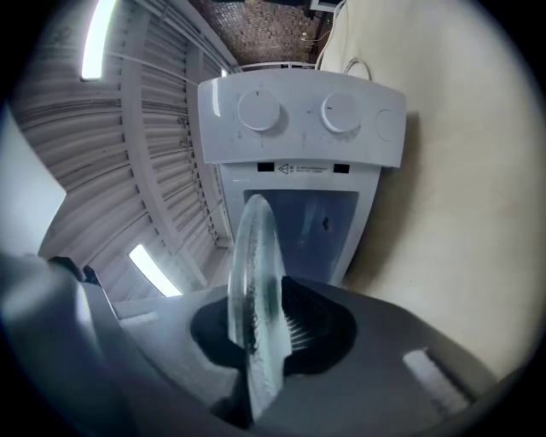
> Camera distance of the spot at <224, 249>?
132.4 inches, roughly.
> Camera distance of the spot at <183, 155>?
81.9 inches, roughly.
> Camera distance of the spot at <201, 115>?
4.1 inches, roughly.
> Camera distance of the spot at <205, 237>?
114.7 inches, roughly.
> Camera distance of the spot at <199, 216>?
106.2 inches, roughly.
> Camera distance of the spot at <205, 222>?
115.5 inches, roughly.
